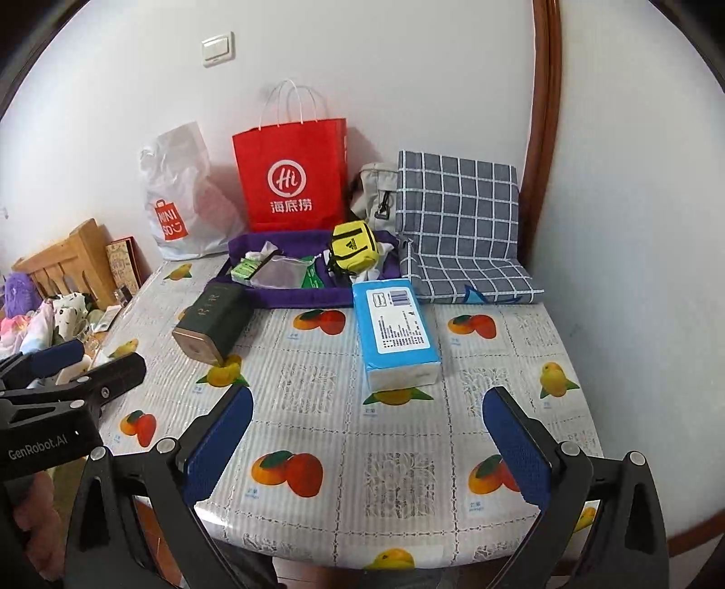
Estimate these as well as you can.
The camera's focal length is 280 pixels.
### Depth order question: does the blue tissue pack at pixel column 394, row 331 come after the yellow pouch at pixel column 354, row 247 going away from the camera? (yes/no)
No.

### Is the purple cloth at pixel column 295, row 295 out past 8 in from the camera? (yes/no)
Yes.

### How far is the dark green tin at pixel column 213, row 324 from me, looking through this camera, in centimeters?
35.0 cm.

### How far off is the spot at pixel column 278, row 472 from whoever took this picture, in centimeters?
26.4 cm.

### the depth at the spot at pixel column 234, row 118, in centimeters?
51.7 cm.

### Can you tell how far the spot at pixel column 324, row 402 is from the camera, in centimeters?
33.3 cm.

